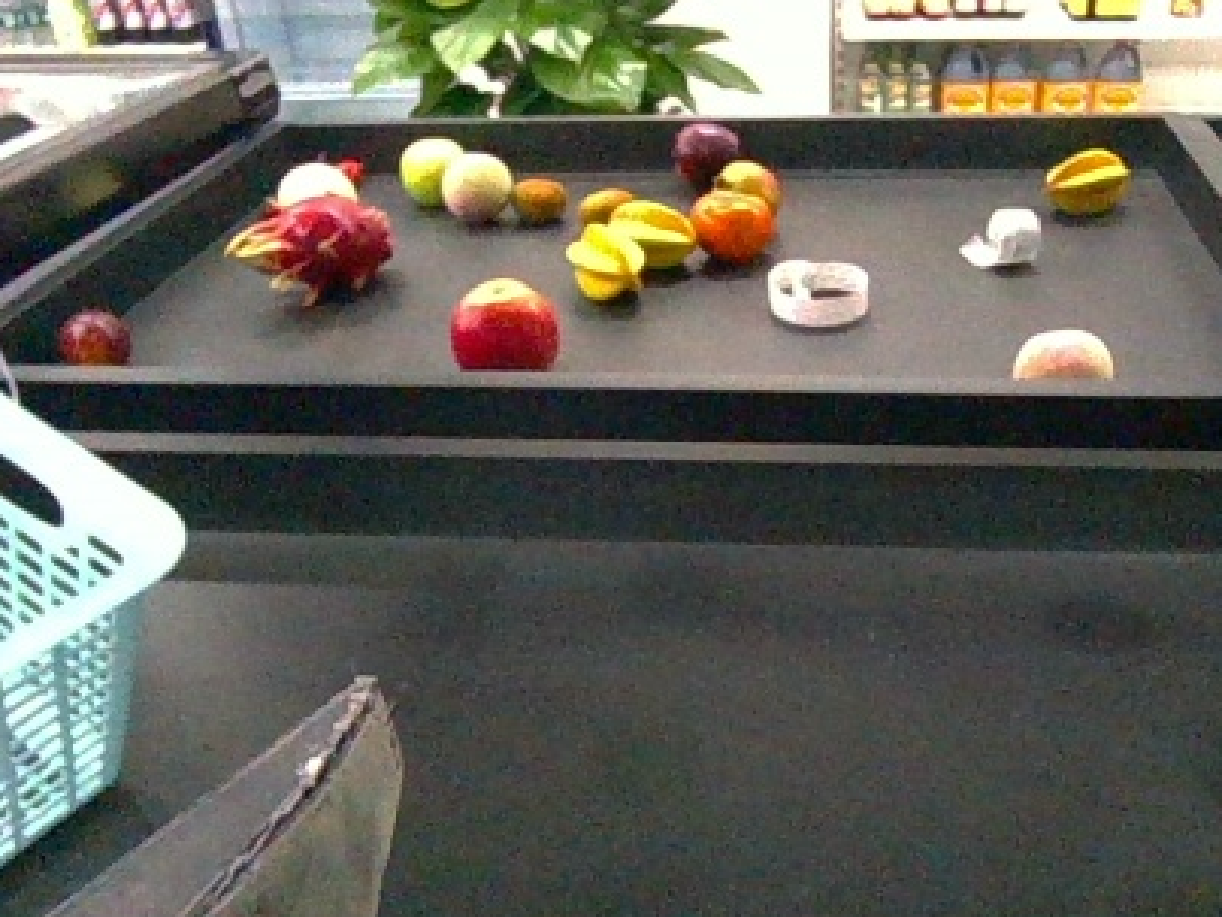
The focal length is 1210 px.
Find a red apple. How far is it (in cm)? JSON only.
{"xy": [506, 319], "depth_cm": 104.5}
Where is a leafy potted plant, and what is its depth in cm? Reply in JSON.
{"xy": [494, 16], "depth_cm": 228.8}
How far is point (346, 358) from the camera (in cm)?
111.9
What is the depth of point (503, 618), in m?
0.789
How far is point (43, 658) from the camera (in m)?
0.526
